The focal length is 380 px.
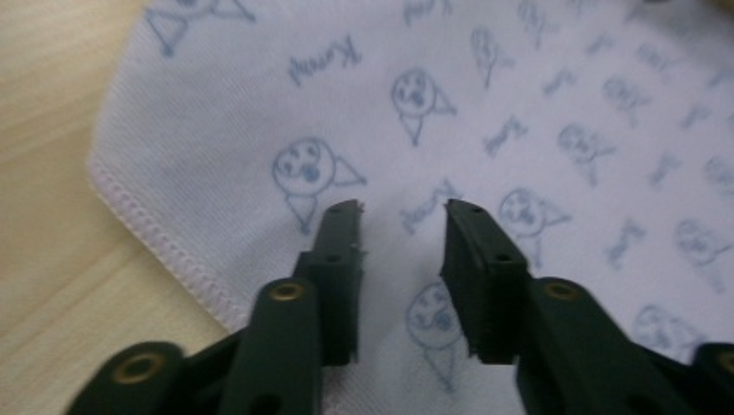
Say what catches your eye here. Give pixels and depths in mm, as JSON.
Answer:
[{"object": "towel", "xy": [539, 104], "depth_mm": 180}]

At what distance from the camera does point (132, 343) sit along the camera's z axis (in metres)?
0.093

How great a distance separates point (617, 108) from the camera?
0.197 m

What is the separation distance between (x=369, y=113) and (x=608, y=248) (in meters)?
0.114

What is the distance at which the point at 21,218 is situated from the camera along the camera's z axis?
0.100m

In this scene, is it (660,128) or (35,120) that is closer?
(35,120)

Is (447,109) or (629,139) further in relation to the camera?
(629,139)

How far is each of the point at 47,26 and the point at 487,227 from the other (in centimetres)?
15.9

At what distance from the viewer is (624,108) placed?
0.651 feet

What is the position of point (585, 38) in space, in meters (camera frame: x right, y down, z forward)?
(0.124, -0.096, 0.211)

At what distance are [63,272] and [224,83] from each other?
2.55 inches

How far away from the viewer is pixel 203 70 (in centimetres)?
10.2

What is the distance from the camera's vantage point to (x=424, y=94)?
15.1 cm

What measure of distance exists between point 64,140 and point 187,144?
48 mm

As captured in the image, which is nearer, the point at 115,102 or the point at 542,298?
the point at 542,298

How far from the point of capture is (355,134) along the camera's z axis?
124 millimetres

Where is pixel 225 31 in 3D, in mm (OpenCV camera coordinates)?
(-42, -52, 110)

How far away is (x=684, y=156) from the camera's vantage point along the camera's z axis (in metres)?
0.193
